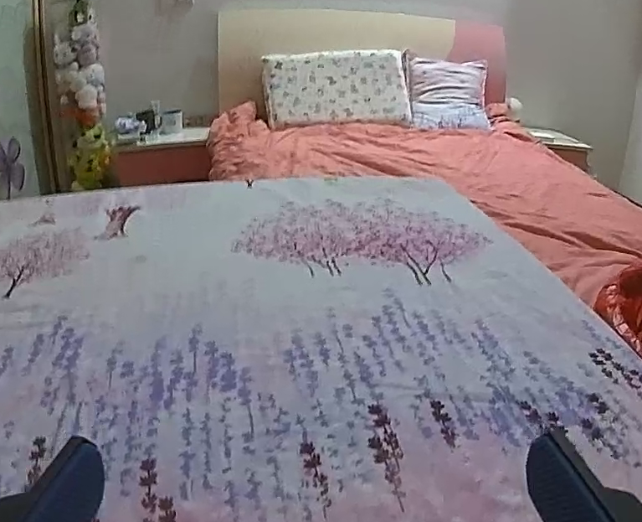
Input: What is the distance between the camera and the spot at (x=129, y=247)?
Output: ~47.5 centimetres
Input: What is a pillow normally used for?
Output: It supports the head while someone rests or sleeps.
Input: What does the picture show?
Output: A bedroom with a flat surface covered in tree- and flower-printed fabric in front, and a bed with coral bedding and two pillows behind it.
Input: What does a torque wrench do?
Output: It tightens a bolt or nut to a chosen torque.
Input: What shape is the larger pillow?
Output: It is roughly rectangular.
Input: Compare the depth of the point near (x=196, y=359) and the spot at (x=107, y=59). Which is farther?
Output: the spot at (x=107, y=59)
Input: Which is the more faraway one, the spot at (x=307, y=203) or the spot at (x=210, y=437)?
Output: the spot at (x=307, y=203)
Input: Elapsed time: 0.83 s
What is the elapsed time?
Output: 0.83 s
